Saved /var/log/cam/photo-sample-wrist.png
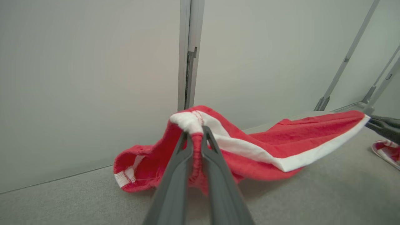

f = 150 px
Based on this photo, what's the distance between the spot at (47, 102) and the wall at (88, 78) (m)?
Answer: 0.12
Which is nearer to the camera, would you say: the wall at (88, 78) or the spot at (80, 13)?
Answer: spot at (80, 13)
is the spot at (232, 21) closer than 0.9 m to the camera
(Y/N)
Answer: Y
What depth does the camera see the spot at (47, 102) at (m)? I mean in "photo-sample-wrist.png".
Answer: 0.38
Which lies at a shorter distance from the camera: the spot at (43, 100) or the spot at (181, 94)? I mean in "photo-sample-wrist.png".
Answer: spot at (43, 100)
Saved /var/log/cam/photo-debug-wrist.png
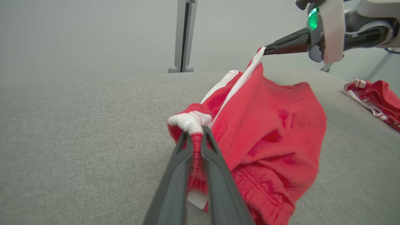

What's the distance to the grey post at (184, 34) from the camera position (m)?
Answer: 0.60
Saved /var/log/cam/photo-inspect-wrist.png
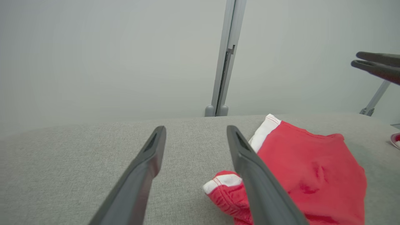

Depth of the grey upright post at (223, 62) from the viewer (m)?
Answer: 0.63
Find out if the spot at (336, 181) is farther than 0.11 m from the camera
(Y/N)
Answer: Y
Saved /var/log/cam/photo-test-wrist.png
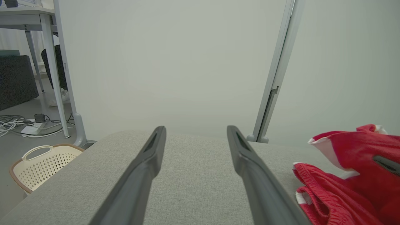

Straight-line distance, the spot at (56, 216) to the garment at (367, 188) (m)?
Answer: 0.48
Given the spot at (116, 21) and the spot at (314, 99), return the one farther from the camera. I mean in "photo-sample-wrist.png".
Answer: spot at (314, 99)
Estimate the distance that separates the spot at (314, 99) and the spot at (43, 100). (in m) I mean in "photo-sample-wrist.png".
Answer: 1.32
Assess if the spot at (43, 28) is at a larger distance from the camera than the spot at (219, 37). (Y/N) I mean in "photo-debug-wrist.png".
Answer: N
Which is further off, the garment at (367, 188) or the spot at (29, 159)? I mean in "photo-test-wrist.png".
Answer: spot at (29, 159)
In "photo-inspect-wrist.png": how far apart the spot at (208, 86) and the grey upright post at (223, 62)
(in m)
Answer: 0.12
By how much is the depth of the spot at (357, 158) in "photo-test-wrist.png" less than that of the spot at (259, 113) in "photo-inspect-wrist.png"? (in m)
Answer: 0.58
